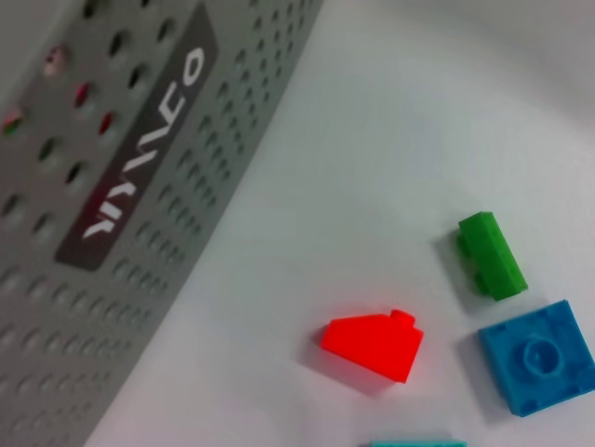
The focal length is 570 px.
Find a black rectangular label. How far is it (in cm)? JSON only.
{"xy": [110, 205], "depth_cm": 11.5}
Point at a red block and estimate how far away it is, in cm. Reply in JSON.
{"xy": [381, 342], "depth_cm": 19.7}
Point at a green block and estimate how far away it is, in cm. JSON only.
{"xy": [482, 242], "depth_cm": 20.4}
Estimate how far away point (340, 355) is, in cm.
19.8
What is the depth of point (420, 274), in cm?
21.6
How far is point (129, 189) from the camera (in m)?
0.121
